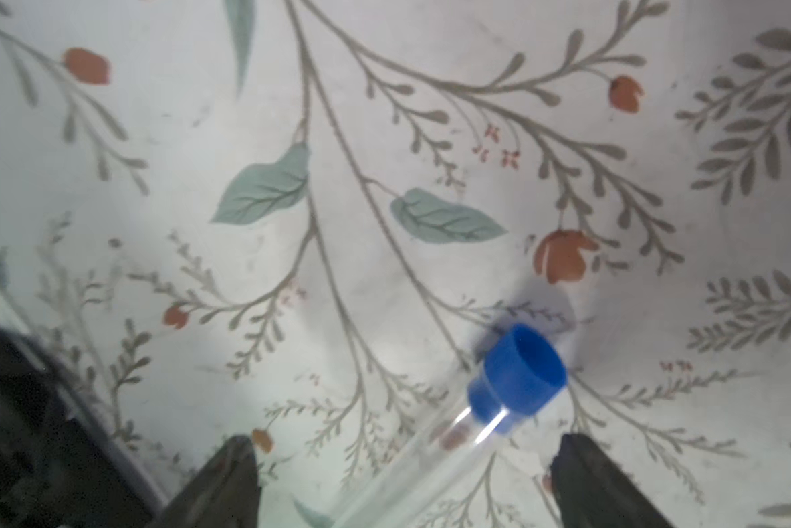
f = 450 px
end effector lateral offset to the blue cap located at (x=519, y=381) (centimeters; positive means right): 2.3
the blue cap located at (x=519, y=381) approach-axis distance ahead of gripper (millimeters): 5
